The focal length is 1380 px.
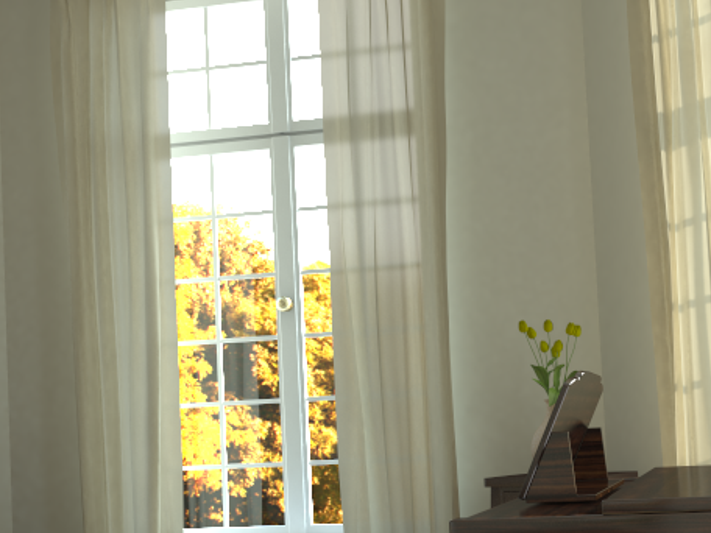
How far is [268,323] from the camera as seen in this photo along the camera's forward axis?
6.37 m

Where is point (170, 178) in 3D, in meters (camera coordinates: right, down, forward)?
(-0.79, -0.38, 6.04)

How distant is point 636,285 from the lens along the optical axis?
5441 millimetres

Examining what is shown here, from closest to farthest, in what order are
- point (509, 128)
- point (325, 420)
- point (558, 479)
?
point (558, 479) → point (509, 128) → point (325, 420)

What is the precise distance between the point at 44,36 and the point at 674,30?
9.71 ft

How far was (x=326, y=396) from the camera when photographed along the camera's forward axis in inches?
246

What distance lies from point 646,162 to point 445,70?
1.14m

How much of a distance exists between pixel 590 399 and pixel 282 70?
3.44 metres

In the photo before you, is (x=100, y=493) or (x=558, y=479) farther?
(x=100, y=493)

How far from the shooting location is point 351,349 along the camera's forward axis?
5.74 m

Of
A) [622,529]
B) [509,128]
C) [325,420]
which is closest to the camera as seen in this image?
[622,529]

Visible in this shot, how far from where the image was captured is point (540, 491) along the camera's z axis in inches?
113

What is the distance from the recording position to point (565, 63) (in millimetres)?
5791

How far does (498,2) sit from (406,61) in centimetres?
49

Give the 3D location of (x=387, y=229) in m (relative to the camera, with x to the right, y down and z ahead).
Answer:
(0.13, -0.15, 5.75)

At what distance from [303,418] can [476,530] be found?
3.80 m

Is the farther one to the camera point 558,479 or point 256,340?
point 256,340

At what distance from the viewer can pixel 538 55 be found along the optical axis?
582 cm

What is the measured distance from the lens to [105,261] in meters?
6.10

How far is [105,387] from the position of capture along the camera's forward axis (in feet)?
19.8

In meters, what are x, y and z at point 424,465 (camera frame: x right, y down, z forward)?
(0.28, 0.81, 5.61)

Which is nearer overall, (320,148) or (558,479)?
(558,479)

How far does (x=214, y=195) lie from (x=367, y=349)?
123cm
